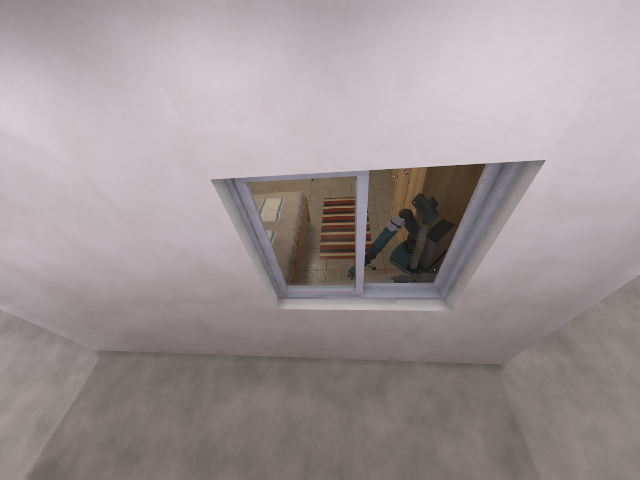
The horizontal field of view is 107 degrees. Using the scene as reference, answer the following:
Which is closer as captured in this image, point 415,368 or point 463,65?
point 463,65

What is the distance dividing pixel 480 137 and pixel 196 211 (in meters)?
1.037

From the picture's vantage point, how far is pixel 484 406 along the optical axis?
6.272 ft

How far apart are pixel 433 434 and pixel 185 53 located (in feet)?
8.573

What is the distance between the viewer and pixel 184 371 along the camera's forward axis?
91.95 inches

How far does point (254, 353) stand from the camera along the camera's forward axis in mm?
2313

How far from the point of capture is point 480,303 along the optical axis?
1371 mm

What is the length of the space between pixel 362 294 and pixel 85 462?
2.649 m

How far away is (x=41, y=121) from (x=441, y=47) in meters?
1.171

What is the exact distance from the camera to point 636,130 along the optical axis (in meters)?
0.655

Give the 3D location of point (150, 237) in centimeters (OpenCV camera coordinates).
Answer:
(-80.1, -1.2, 112.4)

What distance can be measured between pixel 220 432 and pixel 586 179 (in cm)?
274.3

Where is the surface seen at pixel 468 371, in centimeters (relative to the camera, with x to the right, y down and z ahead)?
(130.3, 115.4, 208.8)

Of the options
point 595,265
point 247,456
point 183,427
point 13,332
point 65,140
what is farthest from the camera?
point 13,332

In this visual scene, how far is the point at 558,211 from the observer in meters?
0.869

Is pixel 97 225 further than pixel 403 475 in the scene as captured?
No

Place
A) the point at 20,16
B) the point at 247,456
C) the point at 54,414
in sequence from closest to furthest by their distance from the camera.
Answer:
the point at 20,16, the point at 247,456, the point at 54,414

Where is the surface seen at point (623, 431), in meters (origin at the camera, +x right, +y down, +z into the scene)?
(2.210, 1.395, 1.732)

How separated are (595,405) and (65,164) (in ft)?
11.702

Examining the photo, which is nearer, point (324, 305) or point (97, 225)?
point (97, 225)

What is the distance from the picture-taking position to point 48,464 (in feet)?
6.394

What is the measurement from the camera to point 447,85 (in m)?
0.607

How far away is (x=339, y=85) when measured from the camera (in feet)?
2.039
